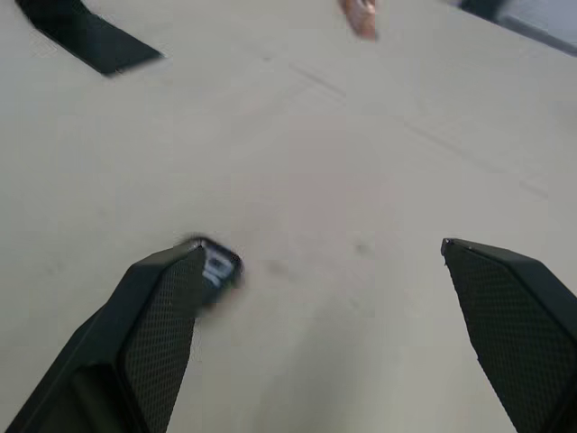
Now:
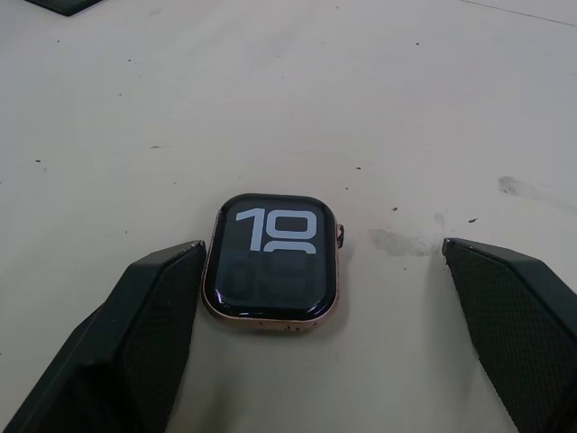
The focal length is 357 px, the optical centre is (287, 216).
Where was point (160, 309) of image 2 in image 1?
on the gripper
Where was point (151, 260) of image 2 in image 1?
on the gripper
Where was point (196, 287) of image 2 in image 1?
on the gripper
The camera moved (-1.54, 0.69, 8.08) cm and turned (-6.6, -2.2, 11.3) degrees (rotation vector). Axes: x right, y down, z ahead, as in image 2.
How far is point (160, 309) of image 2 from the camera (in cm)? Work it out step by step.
Match in image 1: it moves with the camera, so can't triangulate
Estimated depth ≈ 6.9 cm
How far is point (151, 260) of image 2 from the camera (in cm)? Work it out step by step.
Match in image 1: it moves with the camera, so can't triangulate
Estimated depth ≈ 8.0 cm
